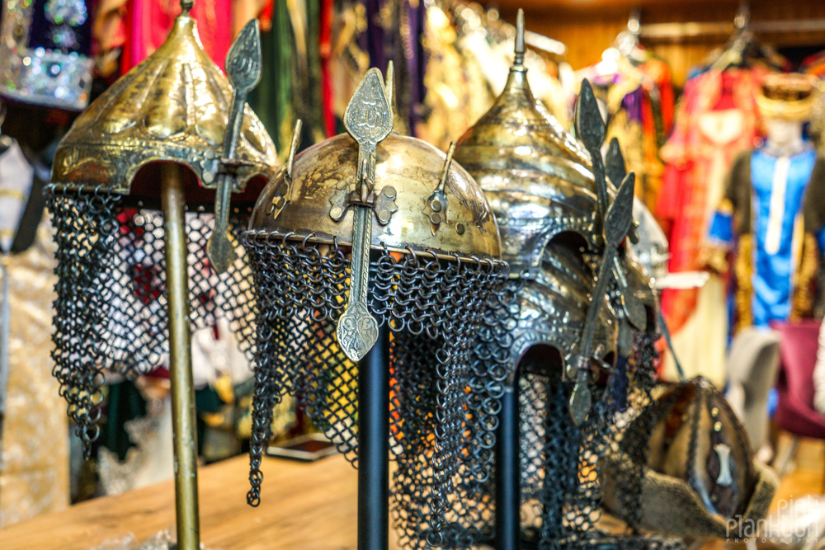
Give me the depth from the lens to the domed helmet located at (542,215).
Roughly 1.082 meters.
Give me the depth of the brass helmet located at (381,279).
Roughly 0.954 meters.
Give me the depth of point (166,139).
Roughly 1.051 meters.
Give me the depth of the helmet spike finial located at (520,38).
Roughly 1.148 meters.
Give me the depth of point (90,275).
Roughly 1.151 meters.
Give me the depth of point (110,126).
Roughly 1.062 meters.
